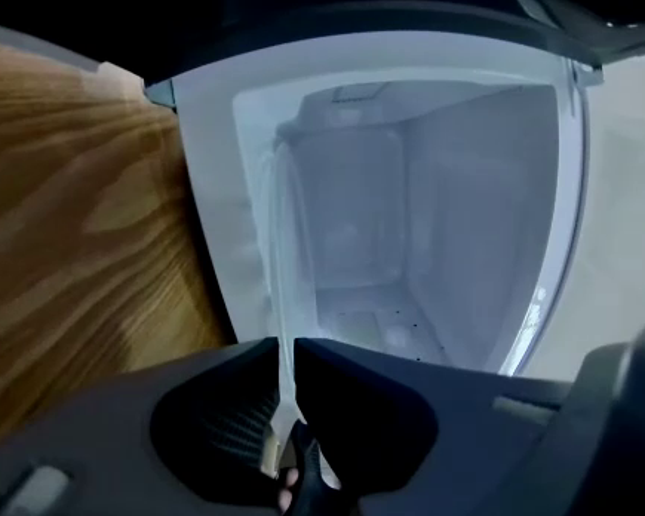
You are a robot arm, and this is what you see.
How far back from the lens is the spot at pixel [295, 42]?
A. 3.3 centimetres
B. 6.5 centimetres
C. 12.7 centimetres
B.
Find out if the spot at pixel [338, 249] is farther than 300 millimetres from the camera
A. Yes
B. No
A.
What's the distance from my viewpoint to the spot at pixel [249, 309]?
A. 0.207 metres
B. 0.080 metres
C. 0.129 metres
C.
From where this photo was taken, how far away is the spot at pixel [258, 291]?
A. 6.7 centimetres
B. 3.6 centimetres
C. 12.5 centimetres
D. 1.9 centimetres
C.
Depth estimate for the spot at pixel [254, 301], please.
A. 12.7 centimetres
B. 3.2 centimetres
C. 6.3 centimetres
A.
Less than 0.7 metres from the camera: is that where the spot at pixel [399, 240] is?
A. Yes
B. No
A.
